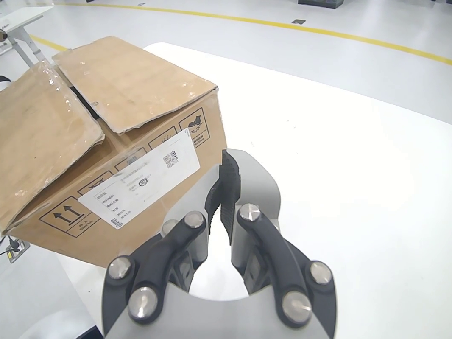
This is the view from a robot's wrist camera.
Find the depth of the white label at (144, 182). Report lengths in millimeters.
It's roughly 229 millimeters from the lens.
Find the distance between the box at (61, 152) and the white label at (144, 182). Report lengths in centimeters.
8.1 centimeters
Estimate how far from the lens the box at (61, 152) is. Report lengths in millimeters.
184 millimeters from the camera.
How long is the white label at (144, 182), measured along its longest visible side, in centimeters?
Roughly 12.6 centimeters.
